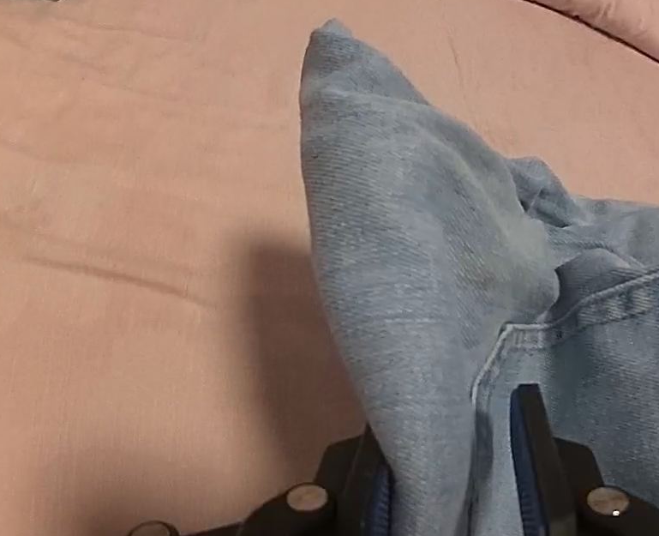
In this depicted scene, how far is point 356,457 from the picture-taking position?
9.4cm

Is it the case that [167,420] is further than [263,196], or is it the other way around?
[263,196]

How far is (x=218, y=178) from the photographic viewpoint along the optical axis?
274 millimetres

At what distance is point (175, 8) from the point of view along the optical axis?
1.182 feet

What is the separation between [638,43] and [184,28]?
1.818ft

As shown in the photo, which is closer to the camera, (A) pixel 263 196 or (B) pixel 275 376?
(B) pixel 275 376

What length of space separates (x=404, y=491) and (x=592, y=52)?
581mm

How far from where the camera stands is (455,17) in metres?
0.46

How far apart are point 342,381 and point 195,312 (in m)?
0.07

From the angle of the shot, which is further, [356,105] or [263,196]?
[263,196]

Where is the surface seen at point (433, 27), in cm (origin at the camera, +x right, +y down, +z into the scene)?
(8.4, -21.7, 43.5)

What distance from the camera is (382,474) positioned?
0.295 feet

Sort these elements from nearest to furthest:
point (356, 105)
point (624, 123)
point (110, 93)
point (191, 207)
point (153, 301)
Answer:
point (356, 105) → point (153, 301) → point (191, 207) → point (110, 93) → point (624, 123)

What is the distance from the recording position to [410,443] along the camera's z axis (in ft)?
0.32

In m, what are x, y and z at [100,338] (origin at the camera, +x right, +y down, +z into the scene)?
(-0.099, 0.029, 0.209)

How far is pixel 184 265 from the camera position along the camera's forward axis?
23.9cm

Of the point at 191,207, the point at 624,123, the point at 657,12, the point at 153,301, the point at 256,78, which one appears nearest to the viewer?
the point at 153,301

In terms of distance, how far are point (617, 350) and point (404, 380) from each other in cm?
7.1

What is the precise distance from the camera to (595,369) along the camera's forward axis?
0.13 metres

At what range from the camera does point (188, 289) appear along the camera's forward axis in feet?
0.76

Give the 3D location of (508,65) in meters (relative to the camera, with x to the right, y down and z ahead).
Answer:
(0.154, -0.184, 0.429)

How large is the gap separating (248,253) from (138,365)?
0.251 ft

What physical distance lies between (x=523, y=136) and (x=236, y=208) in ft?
0.74
